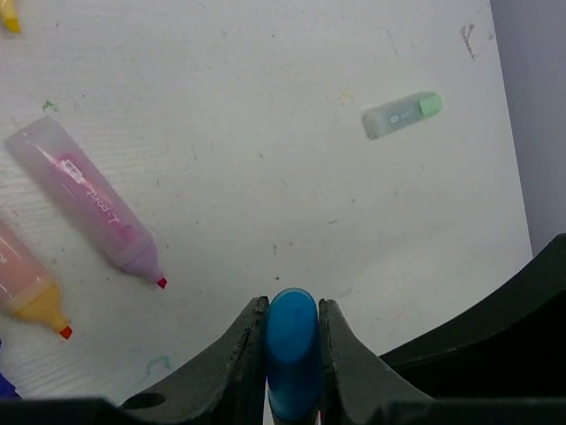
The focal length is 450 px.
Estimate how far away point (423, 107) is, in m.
0.439
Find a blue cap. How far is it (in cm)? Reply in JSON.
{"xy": [293, 348], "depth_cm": 12.3}
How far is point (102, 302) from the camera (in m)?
0.232
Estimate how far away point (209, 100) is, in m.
0.287
